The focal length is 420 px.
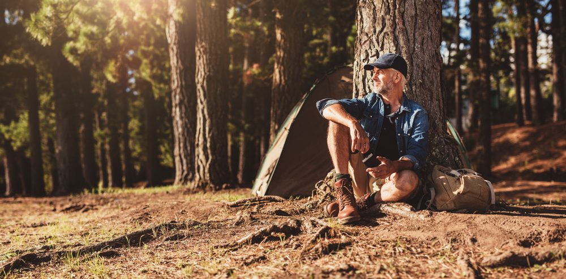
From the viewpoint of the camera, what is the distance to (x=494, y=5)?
58.0 ft

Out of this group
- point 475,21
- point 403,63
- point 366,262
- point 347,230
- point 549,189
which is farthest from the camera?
point 475,21

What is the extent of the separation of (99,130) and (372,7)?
2151cm

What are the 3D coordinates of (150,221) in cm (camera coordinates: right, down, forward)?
(-162, 100, 514)

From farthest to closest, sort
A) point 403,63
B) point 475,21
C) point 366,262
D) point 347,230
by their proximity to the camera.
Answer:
point 475,21
point 403,63
point 347,230
point 366,262

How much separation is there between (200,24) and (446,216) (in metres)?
6.59

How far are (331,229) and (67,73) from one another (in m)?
13.6

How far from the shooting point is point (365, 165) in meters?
4.22

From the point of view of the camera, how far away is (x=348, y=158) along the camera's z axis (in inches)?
157

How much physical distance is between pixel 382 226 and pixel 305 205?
1222 millimetres

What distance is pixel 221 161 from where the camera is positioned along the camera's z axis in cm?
850

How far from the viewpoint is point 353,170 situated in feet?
13.7

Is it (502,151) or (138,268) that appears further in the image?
(502,151)

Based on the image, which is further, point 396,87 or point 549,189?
point 549,189

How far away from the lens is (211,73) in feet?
27.9

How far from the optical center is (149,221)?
16.9 feet

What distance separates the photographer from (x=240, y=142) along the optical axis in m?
15.3

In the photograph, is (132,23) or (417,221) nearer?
(417,221)

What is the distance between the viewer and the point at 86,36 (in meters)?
10.3

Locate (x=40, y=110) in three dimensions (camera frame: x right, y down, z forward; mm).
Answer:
(-11967, -1438, 20812)

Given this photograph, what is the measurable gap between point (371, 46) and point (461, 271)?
263cm

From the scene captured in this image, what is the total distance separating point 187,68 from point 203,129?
5.83 ft

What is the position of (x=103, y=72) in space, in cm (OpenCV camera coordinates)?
(-769, -287, 1805)
